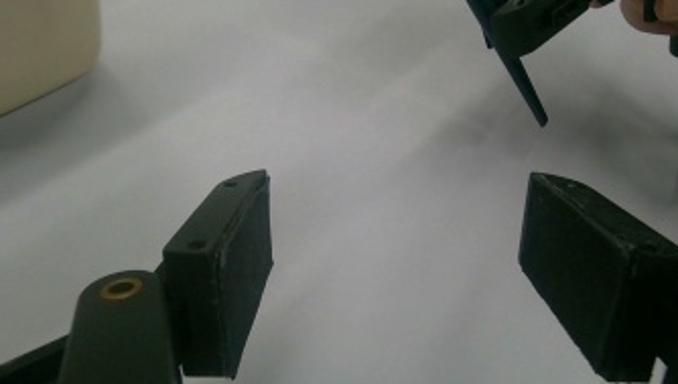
What's the depth of the point at [516, 78] in this frame? about 7.9 inches
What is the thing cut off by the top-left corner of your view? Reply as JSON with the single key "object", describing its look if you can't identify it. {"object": "cream-coloured item with a rounded corner, only partly visible"}
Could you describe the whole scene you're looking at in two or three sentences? My two dark gripper jaws are open above a pale, softly shadowed surface, with nothing held between them. Part of a cream-coloured object shows in the top-left corner. At the top right there is a dark device with a narrow, pointed tip, and what looks like part of a hand beside it.
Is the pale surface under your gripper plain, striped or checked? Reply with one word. Plain
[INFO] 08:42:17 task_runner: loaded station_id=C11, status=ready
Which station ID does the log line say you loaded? Station C11
